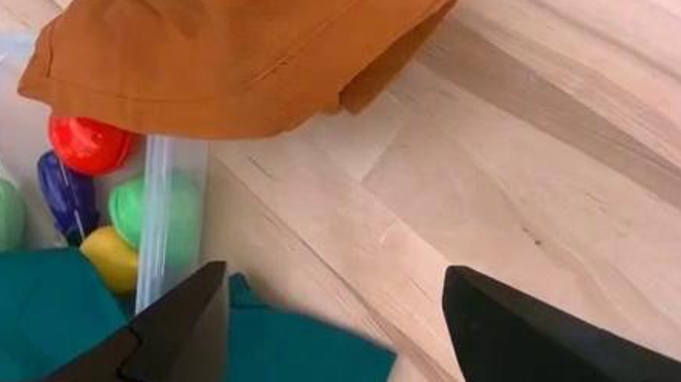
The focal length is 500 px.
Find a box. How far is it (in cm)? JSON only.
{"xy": [2, 119], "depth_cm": 33.7}
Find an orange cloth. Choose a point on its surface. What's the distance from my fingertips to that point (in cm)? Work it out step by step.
Where the fingertips would meet: pixel (336, 288), depth ≈ 10.9 cm
Orange cloth: pixel (251, 22), depth ≈ 10.6 cm
Ahead = object depth - fingertip depth = 10.6 - 10.9 = -0.3 cm
Right of the fingertips ≈ -1.8 cm
Down from the fingertips ≈ -5.7 cm
Distance = sqrt(ahead^2 + right^2 + down^2) = sqrt((-0.3)^2 + (-1.8)^2 + (-5.7)^2) = 6.0 cm
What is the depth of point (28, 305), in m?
0.289
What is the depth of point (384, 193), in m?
0.265
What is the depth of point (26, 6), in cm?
38.8
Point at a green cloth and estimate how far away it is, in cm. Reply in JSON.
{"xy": [33, 299], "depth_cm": 28.7}
